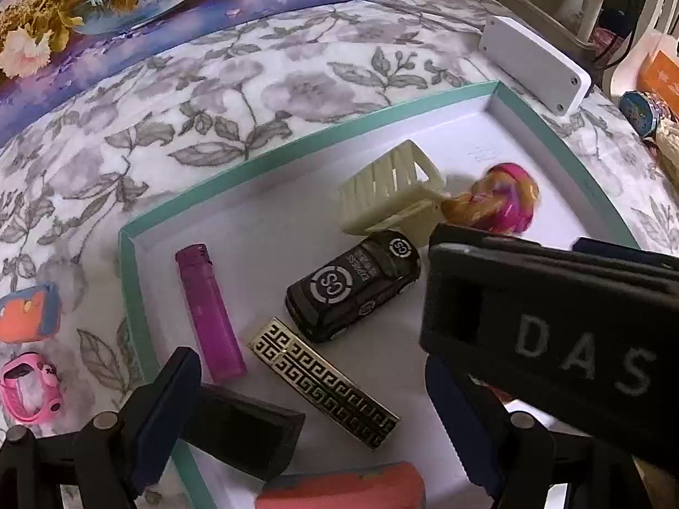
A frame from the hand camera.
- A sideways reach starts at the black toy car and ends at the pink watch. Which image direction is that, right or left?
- left
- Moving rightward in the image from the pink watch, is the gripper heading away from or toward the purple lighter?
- toward
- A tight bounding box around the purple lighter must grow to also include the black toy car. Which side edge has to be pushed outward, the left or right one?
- right
